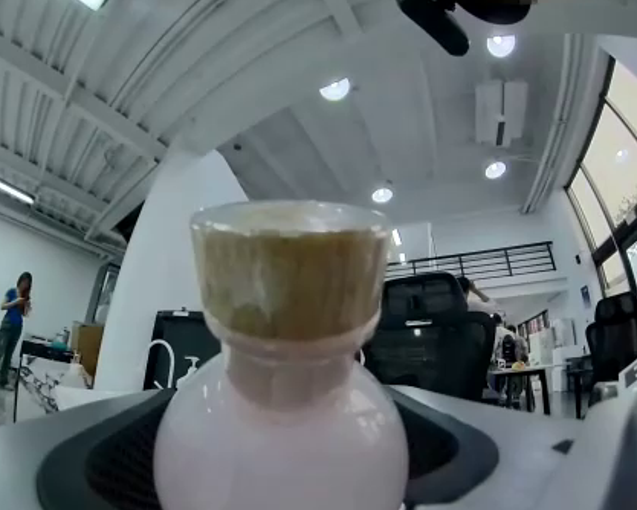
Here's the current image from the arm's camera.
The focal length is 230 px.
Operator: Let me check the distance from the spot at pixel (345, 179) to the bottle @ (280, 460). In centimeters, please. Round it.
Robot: 646cm
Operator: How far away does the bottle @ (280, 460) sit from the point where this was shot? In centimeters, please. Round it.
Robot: 5cm
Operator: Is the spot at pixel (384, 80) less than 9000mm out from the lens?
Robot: Yes
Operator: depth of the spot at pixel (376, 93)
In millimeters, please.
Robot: 4097mm
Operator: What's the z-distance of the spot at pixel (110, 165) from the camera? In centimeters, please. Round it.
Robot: 187cm
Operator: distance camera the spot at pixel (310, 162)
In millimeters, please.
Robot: 5635mm
